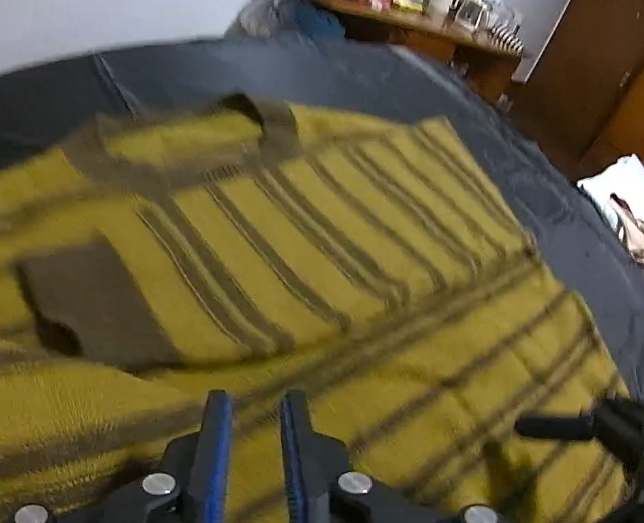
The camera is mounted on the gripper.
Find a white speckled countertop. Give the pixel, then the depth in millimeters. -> no white speckled countertop in this image
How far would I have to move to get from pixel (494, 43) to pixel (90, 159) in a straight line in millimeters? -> ~2226 millimeters
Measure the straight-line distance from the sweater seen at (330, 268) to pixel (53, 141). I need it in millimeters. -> ~235 millimeters
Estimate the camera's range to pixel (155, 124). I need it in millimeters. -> ~296 millimeters
